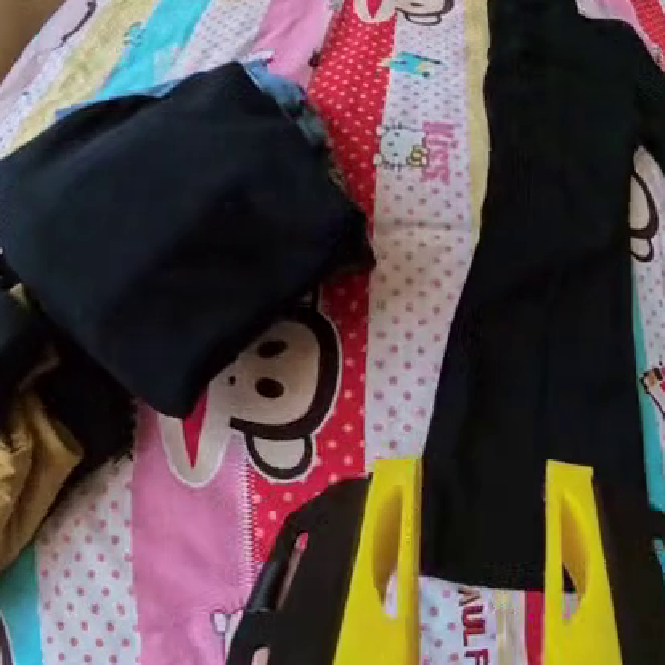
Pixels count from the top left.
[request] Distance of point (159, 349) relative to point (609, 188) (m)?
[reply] ~0.498 m
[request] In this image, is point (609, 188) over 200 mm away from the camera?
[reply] yes
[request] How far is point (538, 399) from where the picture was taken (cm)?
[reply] ~37.3 cm
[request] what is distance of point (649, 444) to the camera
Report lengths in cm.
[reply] ~35.6 cm
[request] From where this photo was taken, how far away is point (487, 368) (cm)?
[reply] ~38.2 cm
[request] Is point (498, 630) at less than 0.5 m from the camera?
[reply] yes
